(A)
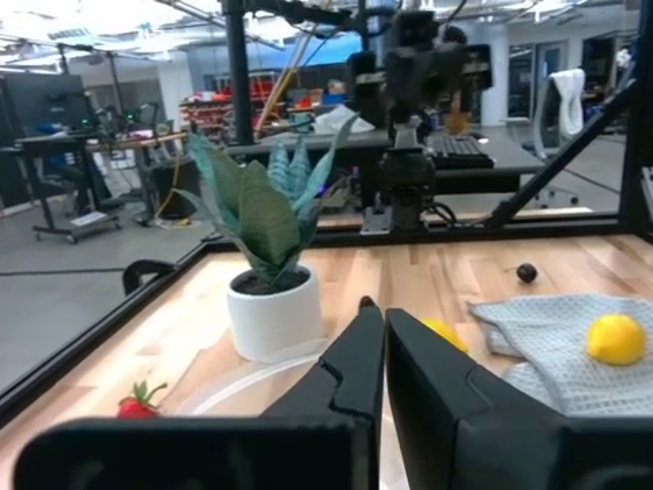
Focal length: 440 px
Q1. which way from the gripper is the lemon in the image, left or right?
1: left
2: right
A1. 2

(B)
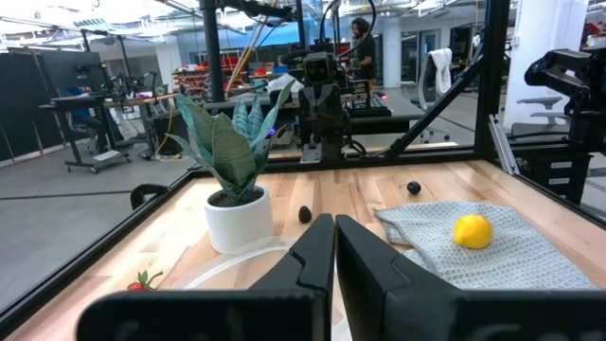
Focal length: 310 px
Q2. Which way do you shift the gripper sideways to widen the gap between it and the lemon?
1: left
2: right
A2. 1

